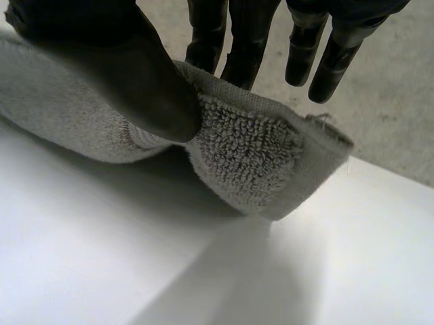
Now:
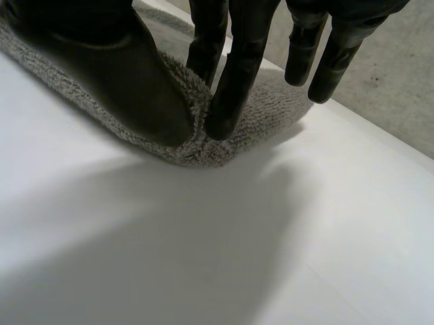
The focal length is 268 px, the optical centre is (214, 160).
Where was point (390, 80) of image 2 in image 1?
[304, 98]
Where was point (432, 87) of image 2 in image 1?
[335, 99]
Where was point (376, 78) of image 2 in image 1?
[294, 99]
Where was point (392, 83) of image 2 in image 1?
[306, 101]
